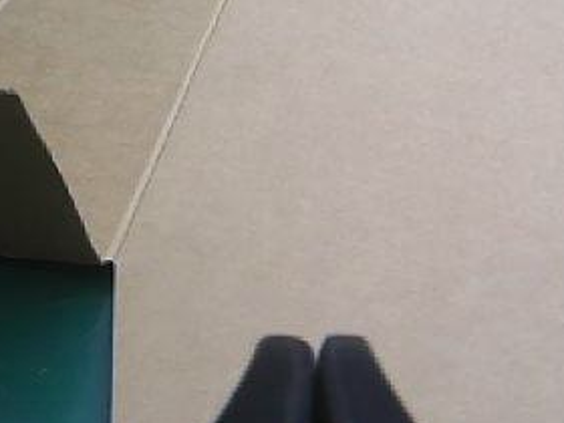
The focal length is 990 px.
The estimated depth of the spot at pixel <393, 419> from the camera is 9.8 cm.
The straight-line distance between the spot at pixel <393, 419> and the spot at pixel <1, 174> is 21.7 cm.
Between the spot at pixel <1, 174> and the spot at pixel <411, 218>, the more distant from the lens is the spot at pixel <411, 218>.
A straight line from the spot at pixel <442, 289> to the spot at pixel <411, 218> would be 3.4 cm long.
